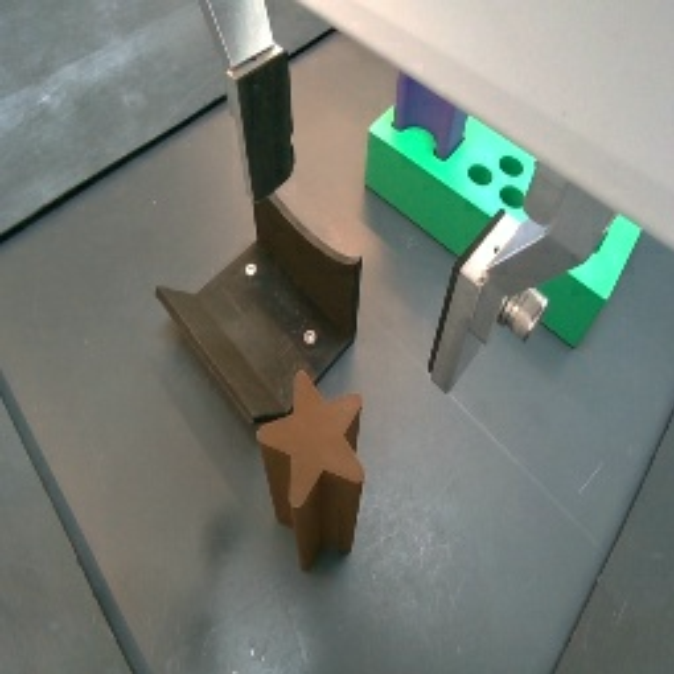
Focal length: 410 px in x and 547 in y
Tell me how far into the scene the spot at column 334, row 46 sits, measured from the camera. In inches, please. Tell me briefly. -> 21.6 in from the camera.
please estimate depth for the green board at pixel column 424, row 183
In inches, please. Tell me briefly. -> Its depth is about 14.8 in.
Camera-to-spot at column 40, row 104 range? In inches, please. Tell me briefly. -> Looks like 15.6 in.
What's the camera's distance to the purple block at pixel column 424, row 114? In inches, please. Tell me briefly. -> Its depth is about 14.9 in.
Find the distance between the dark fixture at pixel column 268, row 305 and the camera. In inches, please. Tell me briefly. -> The depth is 13.8 in.
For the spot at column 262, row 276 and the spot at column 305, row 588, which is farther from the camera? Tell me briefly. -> I think the spot at column 262, row 276.
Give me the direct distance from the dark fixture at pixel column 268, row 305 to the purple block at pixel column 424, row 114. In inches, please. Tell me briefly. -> Straight line: 7.6 in.
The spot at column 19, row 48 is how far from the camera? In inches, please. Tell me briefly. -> Roughly 15.3 in from the viewpoint.
